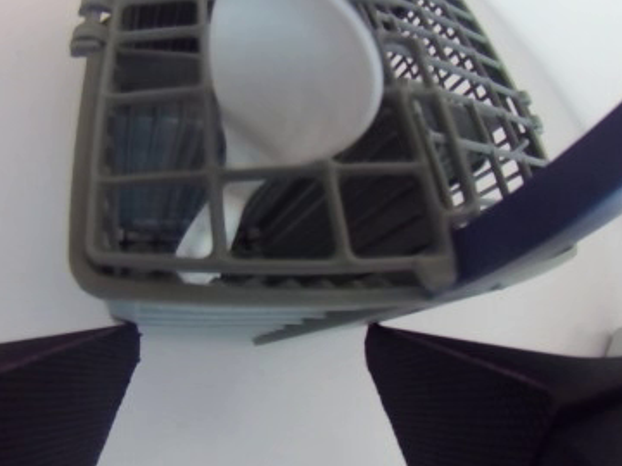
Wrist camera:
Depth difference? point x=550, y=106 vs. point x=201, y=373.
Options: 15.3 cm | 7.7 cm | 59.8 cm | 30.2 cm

30.2 cm

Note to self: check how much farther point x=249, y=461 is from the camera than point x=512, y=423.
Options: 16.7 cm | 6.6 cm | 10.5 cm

10.5 cm

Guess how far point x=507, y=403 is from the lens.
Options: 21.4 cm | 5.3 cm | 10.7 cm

5.3 cm

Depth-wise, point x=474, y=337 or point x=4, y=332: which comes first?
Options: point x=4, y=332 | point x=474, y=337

point x=4, y=332

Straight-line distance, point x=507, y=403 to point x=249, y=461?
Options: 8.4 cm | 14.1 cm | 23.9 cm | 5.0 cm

14.1 cm

